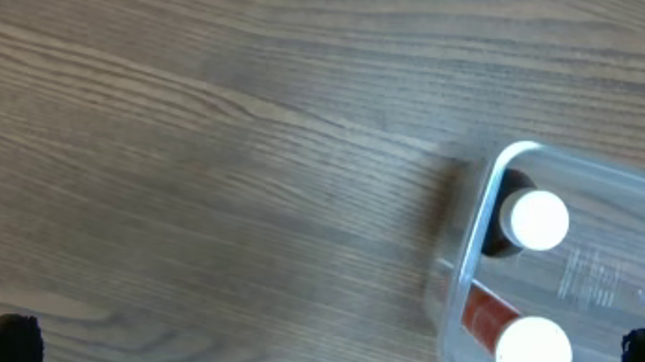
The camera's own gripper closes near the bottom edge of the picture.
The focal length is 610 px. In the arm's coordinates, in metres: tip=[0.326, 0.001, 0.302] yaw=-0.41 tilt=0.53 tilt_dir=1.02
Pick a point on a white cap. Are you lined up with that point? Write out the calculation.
White cap: pixel (534, 349)
Spot straight below the gripper: (288, 218)
Offset right in the image: about 0.107 m
Offset up in the image: about -0.048 m
Image right, in the arm's axes = (cos(yaw), sin(yaw)) = (cos(-0.41), sin(-0.41)) = (0.917, -0.399)
Image up, in the arm's axes = (-sin(yaw), cos(yaw)) = (0.399, 0.917)
Move = offset right * image right + offset up * image up = 0.107 * (0.917, -0.399) + (-0.048) * (0.399, 0.917) = (0.079, -0.087) m
Target = tip + move = (0.326, 0.001) + (0.079, -0.087) = (0.405, -0.086) m
Length of the move = sqrt(0.079^2 + (-0.087)^2) = 0.118 m
Lined up (within 0.02 m)? 0.118 >= 0.02, so no
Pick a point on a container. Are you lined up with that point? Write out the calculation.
Container: pixel (642, 268)
Spot straight below the gripper: (288, 218)
Offset right in the image: about 0.245 m
Offset up in the image: about -0.035 m
Image right, in the arm's axes = (cos(yaw), sin(yaw)) = (cos(-0.41), sin(-0.41)) = (0.917, -0.399)
Image up, in the arm's axes = (-sin(yaw), cos(yaw)) = (0.399, 0.917)
Move = offset right * image right + offset up * image up = 0.245 * (0.917, -0.399) + (-0.035) * (0.399, 0.917) = (0.211, -0.130) m
Target = tip + move = (0.326, 0.001) + (0.211, -0.130) = (0.537, -0.129) m
Length of the move = sqrt(0.211^2 + (-0.130)^2) = 0.248 m
Lined up (within 0.02 m)? 0.248 >= 0.02, so no
